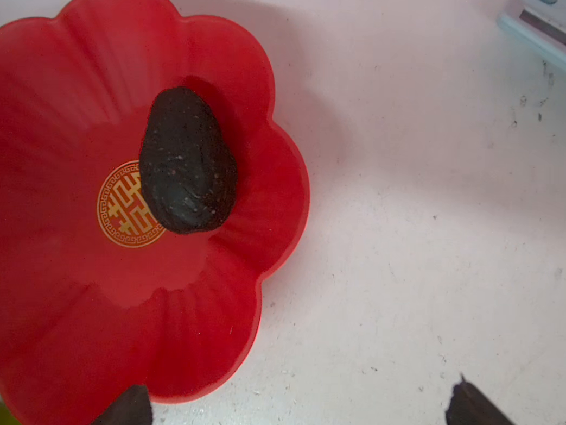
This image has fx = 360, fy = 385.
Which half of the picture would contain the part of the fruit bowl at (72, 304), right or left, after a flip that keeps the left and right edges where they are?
Left.

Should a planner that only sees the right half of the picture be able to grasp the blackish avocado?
No.

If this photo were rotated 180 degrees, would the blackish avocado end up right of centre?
Yes.

